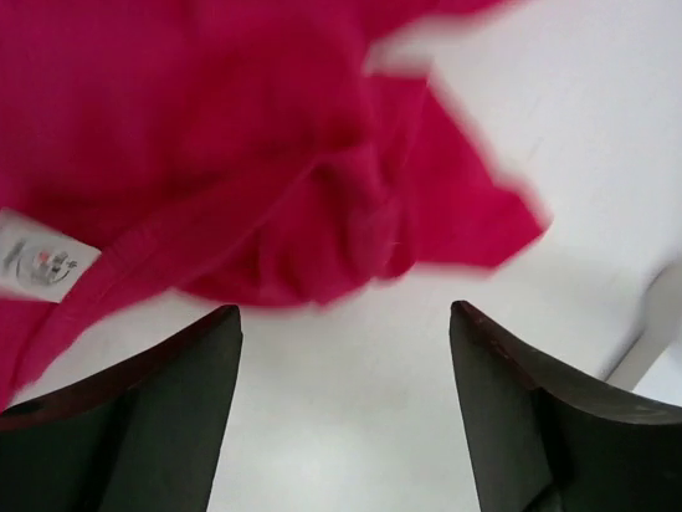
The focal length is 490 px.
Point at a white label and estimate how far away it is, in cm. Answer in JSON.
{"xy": [16, 259], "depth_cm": 18.5}
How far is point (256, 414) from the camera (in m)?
0.240
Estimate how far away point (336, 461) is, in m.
0.254
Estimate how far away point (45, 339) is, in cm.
19.7
